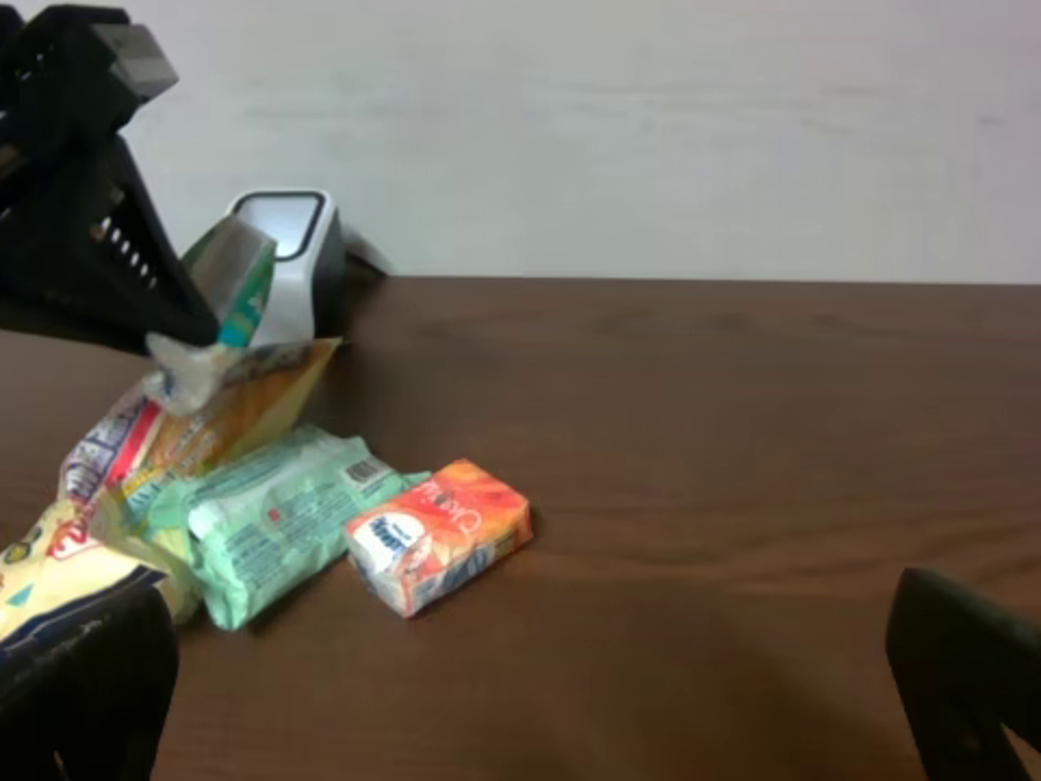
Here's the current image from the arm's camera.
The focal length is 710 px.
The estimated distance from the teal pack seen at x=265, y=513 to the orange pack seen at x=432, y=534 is 7.5 centimeters.
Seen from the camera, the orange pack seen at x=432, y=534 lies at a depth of 29.9 centimeters.
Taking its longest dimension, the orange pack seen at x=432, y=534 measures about 7.5 centimeters.
